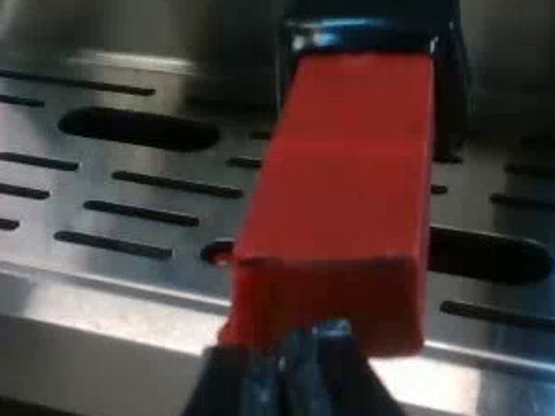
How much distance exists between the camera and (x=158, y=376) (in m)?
0.282

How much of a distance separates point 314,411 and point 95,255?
21.1 cm

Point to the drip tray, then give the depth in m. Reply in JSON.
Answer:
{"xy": [32, 181], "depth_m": 0.337}

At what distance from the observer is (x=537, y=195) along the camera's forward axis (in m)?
0.304

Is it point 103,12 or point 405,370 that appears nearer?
point 405,370

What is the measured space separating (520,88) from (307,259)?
0.235 metres

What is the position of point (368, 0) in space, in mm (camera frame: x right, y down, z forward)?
(14, -31, 168)

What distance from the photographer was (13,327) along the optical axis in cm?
29.6

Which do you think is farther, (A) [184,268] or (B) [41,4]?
(B) [41,4]

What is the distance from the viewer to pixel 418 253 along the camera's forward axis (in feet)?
0.406

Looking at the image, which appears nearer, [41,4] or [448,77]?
[448,77]

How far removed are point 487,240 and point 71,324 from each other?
10.8cm

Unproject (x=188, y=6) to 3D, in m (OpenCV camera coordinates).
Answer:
(-0.029, -0.067, 0.372)

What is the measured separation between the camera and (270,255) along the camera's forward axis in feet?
0.400

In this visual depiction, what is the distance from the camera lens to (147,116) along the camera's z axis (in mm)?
363

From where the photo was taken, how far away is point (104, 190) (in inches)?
12.94

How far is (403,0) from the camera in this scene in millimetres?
167

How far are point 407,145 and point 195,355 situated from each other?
14.3cm
